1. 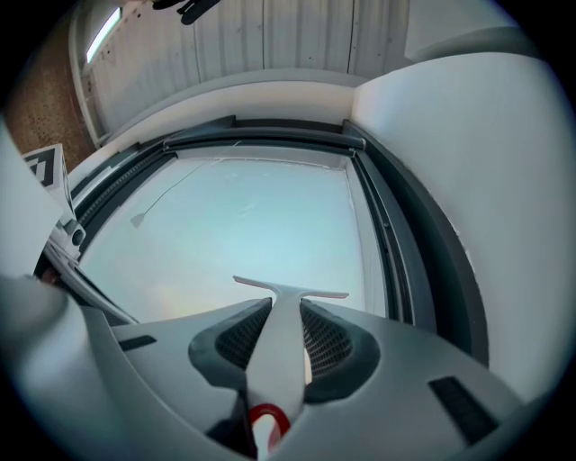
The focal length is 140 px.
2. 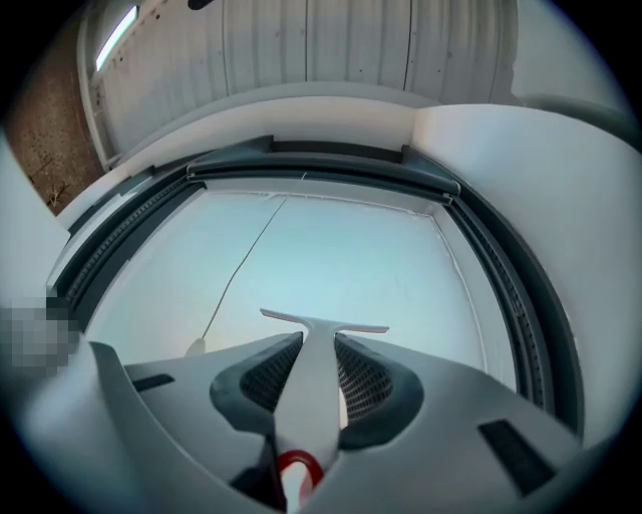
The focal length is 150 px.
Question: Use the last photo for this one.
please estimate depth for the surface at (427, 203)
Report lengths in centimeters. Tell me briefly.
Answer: About 34.4 centimetres.

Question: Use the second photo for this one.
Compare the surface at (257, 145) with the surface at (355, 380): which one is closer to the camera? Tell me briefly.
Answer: The surface at (355, 380) sits closer.

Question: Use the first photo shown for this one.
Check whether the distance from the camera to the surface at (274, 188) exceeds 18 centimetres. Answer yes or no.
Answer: Yes

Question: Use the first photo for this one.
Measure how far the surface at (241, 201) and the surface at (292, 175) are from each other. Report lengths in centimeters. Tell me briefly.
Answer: Somewhere around 17.6 centimetres.

